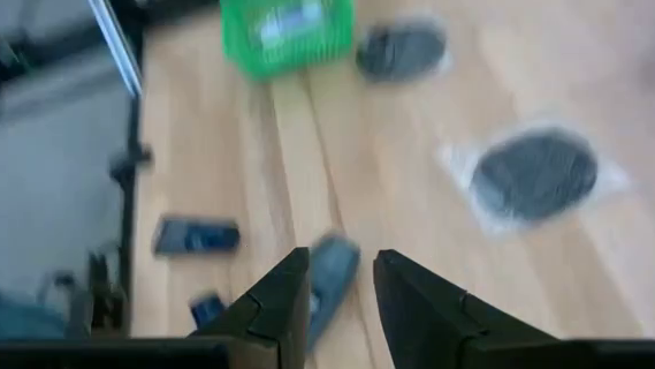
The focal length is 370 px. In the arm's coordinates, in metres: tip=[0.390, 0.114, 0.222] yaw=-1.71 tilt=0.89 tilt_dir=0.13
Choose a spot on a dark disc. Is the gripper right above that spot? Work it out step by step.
Dark disc: at (534, 177)
Going straight down, the gripper lands at: (405, 346)
Gap right in the picture ~ 0.126 m
Gap up in the picture ~ 0.132 m
Picture right, in the arm's axes = (cos(yaw), sin(yaw)) = (cos(-1.71), sin(-1.71)) = (-0.139, -0.990)
Picture up, in the arm's axes = (-sin(yaw), cos(yaw)) = (0.990, -0.139)
Move = gap right * picture right + gap up * picture up = 0.126 * (-0.139, -0.990) + 0.132 * (0.990, -0.139) = (0.113, -0.143) m
New position = tip + move = (0.390, 0.114) + (0.113, -0.143) = (0.503, -0.029) m
Length of the move = sqrt(0.113**2 + (-0.143)**2) = 0.182 m
Lined up (within 0.02 m)? 0.182 >= 0.02, so no
